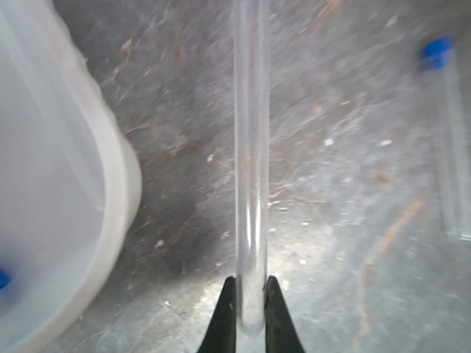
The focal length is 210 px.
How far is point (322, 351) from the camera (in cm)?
14.9
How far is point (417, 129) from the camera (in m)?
0.172
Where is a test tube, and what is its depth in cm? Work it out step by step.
Location: (437, 52)
Endpoints: (437, 39), (462, 239)
Size in the image = √((462 - 437)² + (239 - 39)²) = 202 px
Physical size ≈ 16.2 cm
Depth = focal length × physical size / size in the image = 210 × 16.2 / 202 = 16.8 cm
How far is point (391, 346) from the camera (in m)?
0.164
